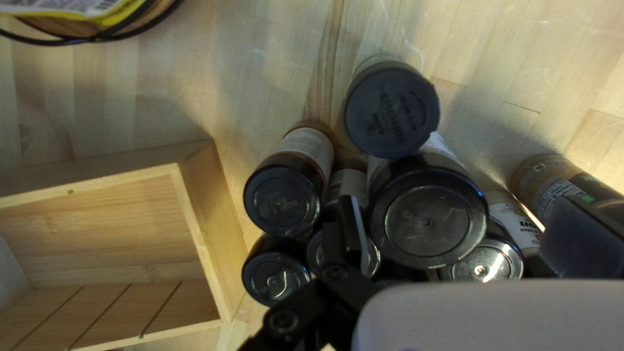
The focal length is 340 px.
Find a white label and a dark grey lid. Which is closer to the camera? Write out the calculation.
White label: at (515, 219), depth ≈ 23.2 cm
Dark grey lid: at (391, 111), depth ≈ 15.3 cm
Depths: 15.3 < 23.2
Answer: dark grey lid
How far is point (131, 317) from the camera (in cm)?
31.1
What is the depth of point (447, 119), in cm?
25.9
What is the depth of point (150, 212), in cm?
32.4
